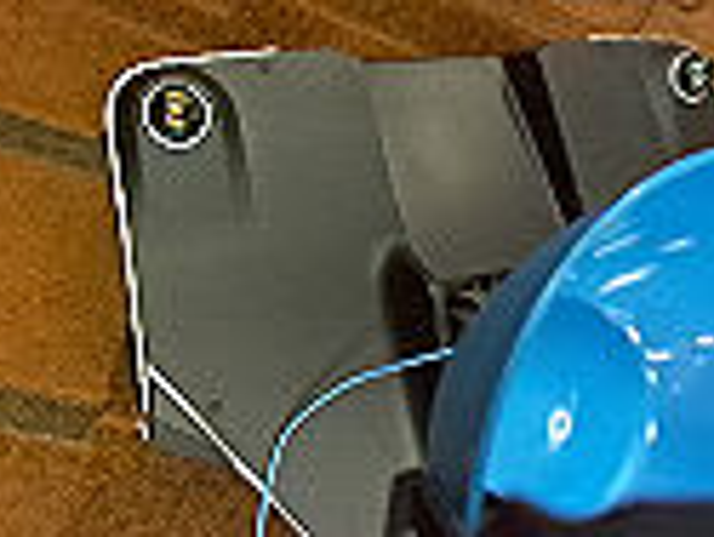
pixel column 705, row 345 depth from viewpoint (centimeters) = 18
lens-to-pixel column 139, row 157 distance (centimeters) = 41
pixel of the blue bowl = column 665, row 357
